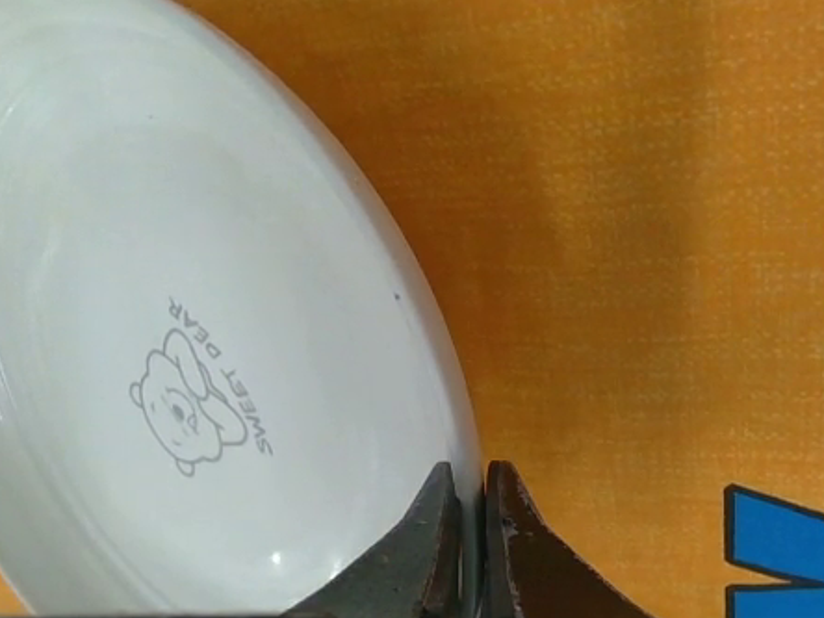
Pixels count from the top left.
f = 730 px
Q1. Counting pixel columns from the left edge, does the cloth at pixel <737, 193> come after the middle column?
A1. yes

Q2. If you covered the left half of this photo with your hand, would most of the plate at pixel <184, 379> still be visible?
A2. no

